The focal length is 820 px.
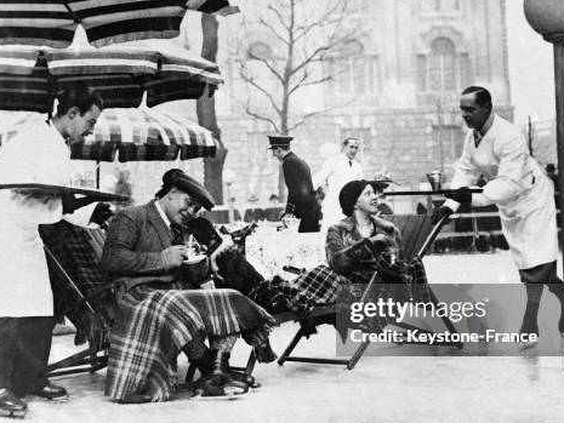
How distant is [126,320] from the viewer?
3216 millimetres

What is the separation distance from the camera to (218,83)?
5.17m

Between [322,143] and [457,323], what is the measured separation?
7236 millimetres

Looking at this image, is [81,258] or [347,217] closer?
[81,258]

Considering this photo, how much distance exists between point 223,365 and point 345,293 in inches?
30.4

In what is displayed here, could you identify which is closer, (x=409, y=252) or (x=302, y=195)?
(x=409, y=252)

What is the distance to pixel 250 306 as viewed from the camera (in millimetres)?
3359

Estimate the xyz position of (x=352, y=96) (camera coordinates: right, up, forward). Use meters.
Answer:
(0.85, 1.39, 9.88)

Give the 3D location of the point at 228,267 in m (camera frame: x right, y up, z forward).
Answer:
(-0.24, -0.25, 3.69)

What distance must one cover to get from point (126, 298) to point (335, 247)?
1.11 metres

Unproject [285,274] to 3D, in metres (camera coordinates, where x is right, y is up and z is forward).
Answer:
(0.02, -0.43, 5.60)

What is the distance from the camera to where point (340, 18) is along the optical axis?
10.2 m

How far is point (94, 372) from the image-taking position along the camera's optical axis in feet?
13.0

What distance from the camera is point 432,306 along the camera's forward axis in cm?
390

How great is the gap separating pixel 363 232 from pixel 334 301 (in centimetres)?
43

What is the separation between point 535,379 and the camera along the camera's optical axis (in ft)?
11.1

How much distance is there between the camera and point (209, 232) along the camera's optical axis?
377 cm

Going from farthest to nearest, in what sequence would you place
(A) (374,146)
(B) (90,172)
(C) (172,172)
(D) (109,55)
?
(A) (374,146), (D) (109,55), (B) (90,172), (C) (172,172)

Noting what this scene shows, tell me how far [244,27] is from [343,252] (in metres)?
8.42

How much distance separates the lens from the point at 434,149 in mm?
10859

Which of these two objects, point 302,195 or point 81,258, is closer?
point 81,258

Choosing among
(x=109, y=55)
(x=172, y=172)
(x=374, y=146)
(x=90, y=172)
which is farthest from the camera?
(x=374, y=146)

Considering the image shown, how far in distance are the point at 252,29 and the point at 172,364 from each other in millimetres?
8956
